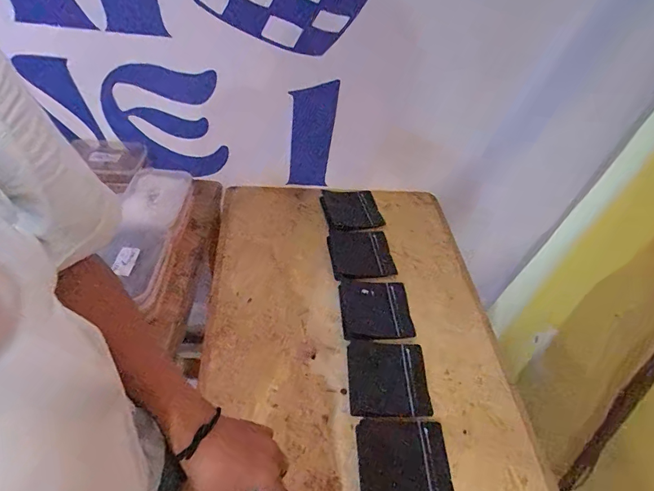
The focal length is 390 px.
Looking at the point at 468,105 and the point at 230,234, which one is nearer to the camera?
the point at 230,234

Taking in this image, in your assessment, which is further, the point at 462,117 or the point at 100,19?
the point at 462,117

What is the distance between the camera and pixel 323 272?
0.860 metres

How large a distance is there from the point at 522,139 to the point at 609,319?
55.2 centimetres

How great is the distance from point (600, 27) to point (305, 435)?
2.697 ft

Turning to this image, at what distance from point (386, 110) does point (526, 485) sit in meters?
1.030

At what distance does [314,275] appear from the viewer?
0.852m

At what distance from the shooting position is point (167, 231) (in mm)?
756

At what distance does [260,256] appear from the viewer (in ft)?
2.898

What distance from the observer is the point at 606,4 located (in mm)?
543

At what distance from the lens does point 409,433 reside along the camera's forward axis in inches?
25.27

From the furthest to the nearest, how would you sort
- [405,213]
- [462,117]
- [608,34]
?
1. [462,117]
2. [405,213]
3. [608,34]

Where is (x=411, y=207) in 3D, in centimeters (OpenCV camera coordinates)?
(22.6, -10.1, 103.3)

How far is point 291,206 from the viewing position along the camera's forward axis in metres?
0.983

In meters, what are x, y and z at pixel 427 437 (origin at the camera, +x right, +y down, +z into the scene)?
(0.167, 0.318, 0.638)

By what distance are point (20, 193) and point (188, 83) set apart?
658mm

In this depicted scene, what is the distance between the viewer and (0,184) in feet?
0.718

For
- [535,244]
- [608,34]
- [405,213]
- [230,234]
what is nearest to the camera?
[608,34]

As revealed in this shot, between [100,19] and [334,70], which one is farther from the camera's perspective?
[334,70]

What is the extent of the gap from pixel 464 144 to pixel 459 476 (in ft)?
3.196

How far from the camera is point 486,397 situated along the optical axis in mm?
700

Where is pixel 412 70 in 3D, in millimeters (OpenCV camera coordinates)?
(222, -451, 996)

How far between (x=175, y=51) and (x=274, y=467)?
0.749 m
